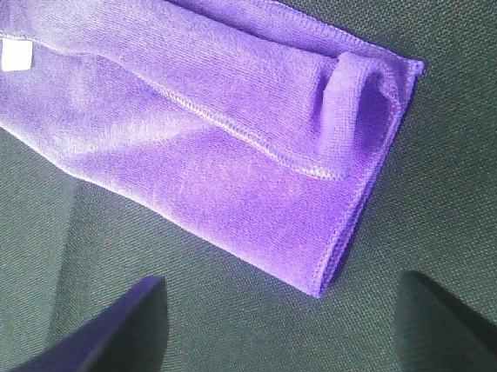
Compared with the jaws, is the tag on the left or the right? Left.
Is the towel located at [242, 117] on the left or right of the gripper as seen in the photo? Left.
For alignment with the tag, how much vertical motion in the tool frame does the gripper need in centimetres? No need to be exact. Up by 6 cm.
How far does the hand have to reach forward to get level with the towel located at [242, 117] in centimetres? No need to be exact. About 12 cm.
